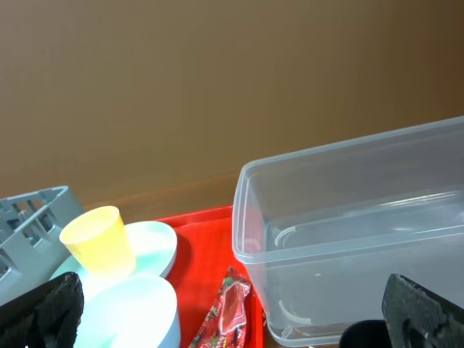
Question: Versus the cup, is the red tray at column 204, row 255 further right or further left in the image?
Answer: Right.

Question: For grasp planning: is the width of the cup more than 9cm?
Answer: No.

